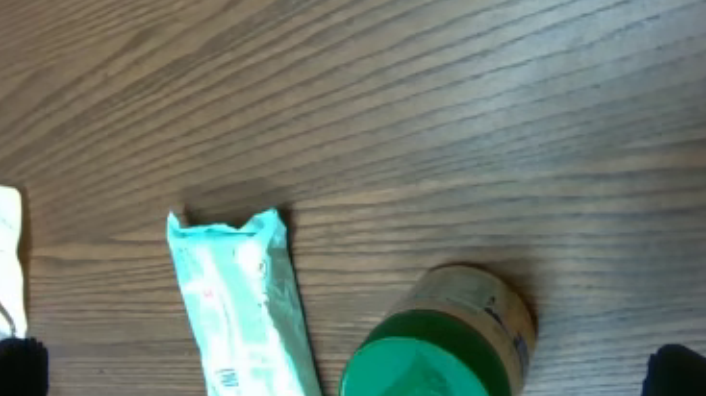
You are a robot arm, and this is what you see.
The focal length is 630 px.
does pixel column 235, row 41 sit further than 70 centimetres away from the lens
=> No.
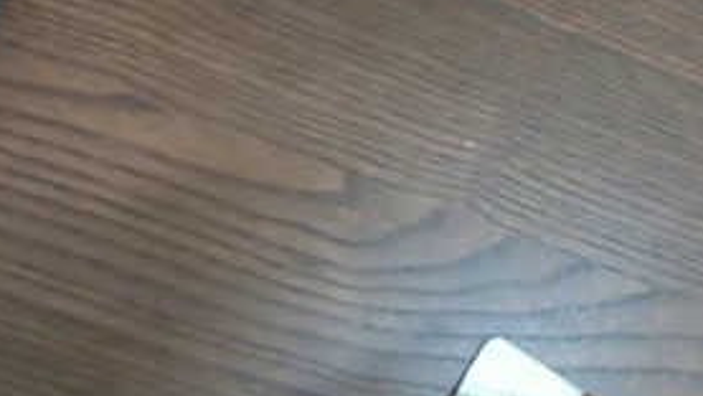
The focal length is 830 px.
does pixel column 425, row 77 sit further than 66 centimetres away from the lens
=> No.
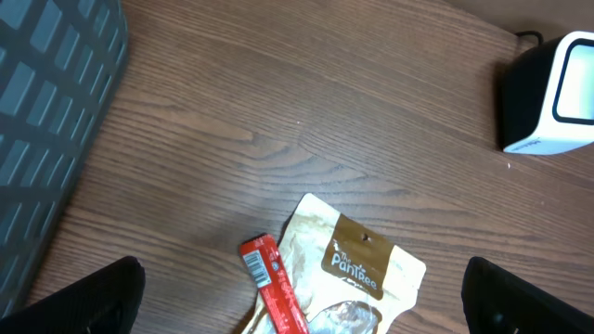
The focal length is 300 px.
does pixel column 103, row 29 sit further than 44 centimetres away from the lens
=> No.
